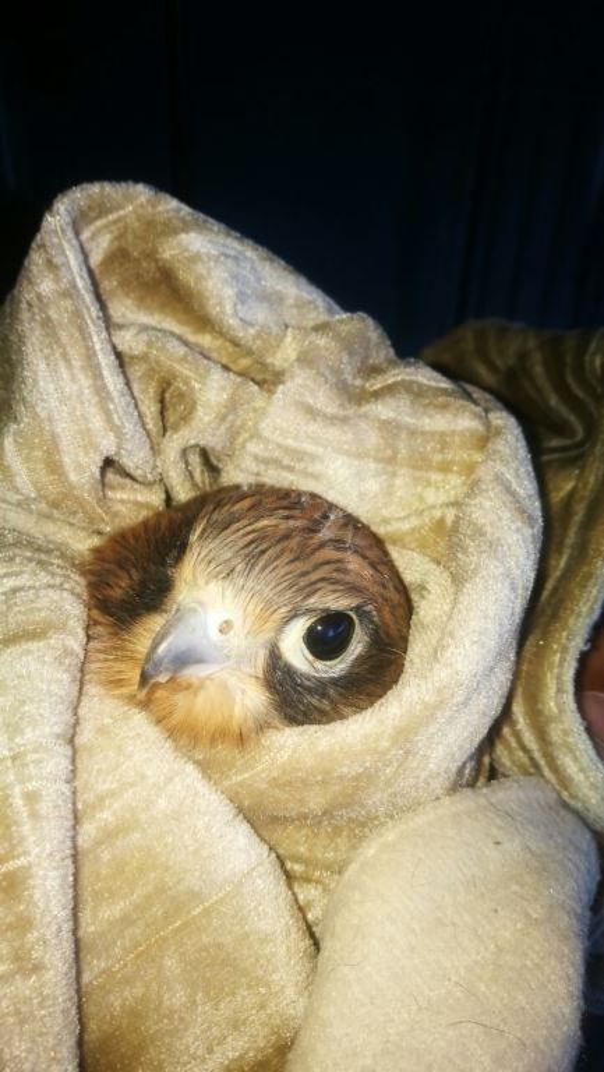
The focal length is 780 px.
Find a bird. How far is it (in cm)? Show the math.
Location: (246, 613)
Edges: (89, 619), (410, 610)
Span in pixels = √((410 - 89)² + (619 - 610)²) = 321 px
True span ≈ 5.8 cm
Depth = focal length · true span / span in pixels = 780 · 5.8 / 321 = 14.1 cm
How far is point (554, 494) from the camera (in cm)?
16.1
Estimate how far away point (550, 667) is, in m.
0.142
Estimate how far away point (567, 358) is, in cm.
17.5
